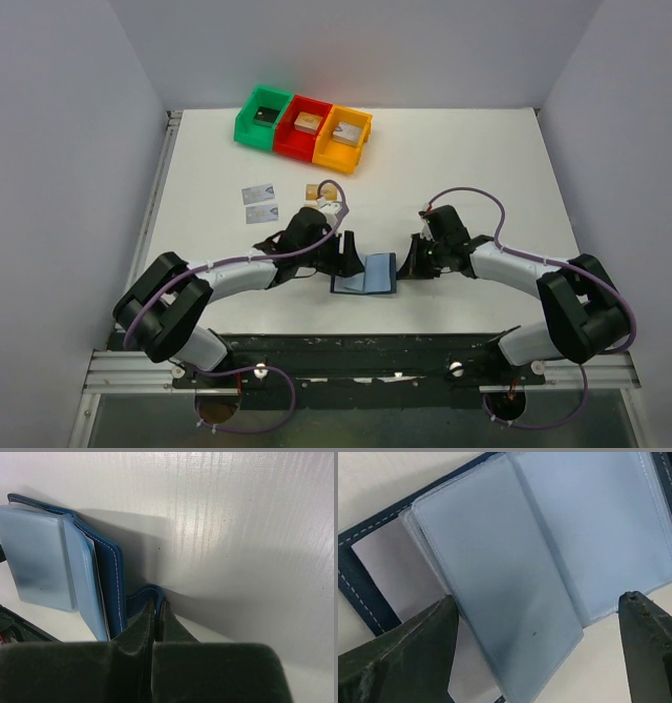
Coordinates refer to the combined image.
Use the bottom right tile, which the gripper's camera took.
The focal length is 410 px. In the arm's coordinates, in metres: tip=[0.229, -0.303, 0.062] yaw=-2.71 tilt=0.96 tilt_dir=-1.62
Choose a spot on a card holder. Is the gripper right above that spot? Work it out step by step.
Card holder: pixel (536, 519)
Where the gripper would land: (518, 594)
Offset right in the image ≈ 0.010 m
Offset up in the image ≈ 0.029 m
Image right, in the arm's axes = (cos(yaw), sin(yaw)) = (cos(-2.71), sin(-2.71)) = (-0.908, -0.418)
Image up, in the arm's axes = (-sin(yaw), cos(yaw)) = (0.418, -0.908)
Move = offset right · image right + offset up · image up = 0.010 · (-0.908, -0.418) + 0.029 · (0.418, -0.908) = (0.003, -0.031) m
New position = tip + move = (0.229, -0.303) + (0.003, -0.031) = (0.232, -0.334) m
Length of the move = √(0.003² + (-0.031)²) = 0.031 m
Lined up (within 0.02 m)? 0.031 ≥ 0.02, so no
